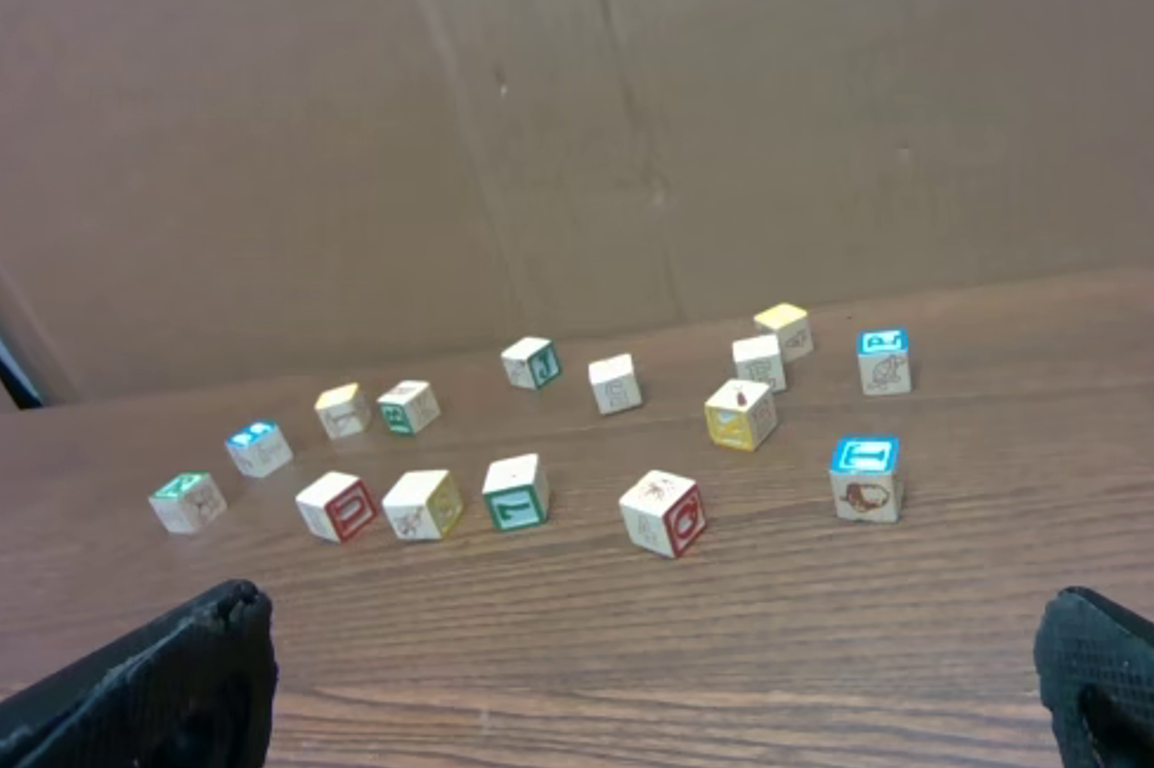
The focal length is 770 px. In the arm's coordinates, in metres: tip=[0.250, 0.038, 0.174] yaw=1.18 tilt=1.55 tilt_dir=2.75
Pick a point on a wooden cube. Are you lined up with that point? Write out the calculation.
Wooden cube: pixel (663, 502)
Going straight down, the gripper lands: below the image
Offset right in the image: about -0.045 m
Offset up in the image: about 0.245 m
Image right, in the arm's axes = (cos(yaw), sin(yaw)) = (cos(1.18), sin(1.18)) = (0.381, 0.925)
Image up, in the arm's axes = (-sin(yaw), cos(yaw)) = (-0.925, 0.381)
Move = offset right * image right + offset up * image up = -0.045 * (0.381, 0.925) + 0.245 * (-0.925, 0.381) = (-0.244, 0.052) m
New position = tip + move = (0.250, 0.038) + (-0.244, 0.052) = (0.006, 0.090) m
Length of the move = sqrt((-0.244)^2 + 0.052^2) = 0.249 m
Lined up (within 0.02 m)? 0.249 >= 0.02, so no
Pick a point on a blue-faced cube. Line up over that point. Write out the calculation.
Blue-faced cube: pixel (861, 469)
Going straight down, the gripper lands: below the image
Offset right in the image: about 0.055 m
Offset up in the image: about 0.239 m
Image right, in the arm's axes = (cos(yaw), sin(yaw)) = (cos(1.18), sin(1.18)) = (0.381, 0.925)
Image up, in the arm's axes = (-sin(yaw), cos(yaw)) = (-0.925, 0.381)
Move = offset right * image right + offset up * image up = 0.055 * (0.381, 0.925) + 0.239 * (-0.925, 0.381) = (-0.200, 0.142) m
New position = tip + move = (0.250, 0.038) + (-0.200, 0.142) = (0.050, 0.180) m
Length of the move = sqrt((-0.200)^2 + 0.142^2) = 0.245 m
Lined up to begin with (within 0.02 m)? 0.245 >= 0.02, so no
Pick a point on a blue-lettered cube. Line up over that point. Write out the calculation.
Blue-lettered cube: pixel (516, 490)
Going straight down, the gripper lands: below the image
Offset right in the image: about -0.132 m
Offset up in the image: about 0.285 m
Image right, in the arm's axes = (cos(yaw), sin(yaw)) = (cos(1.18), sin(1.18)) = (0.381, 0.925)
Image up, in the arm's axes = (-sin(yaw), cos(yaw)) = (-0.925, 0.381)
Move = offset right * image right + offset up * image up = -0.132 * (0.381, 0.925) + 0.285 * (-0.925, 0.381) = (-0.314, -0.014) m
New position = tip + move = (0.250, 0.038) + (-0.314, -0.014) = (-0.064, 0.024) m
Length of the move = sqrt((-0.314)^2 + (-0.014)^2) = 0.314 m
Lined up to begin with (within 0.02 m)? 0.314 >= 0.02, so no
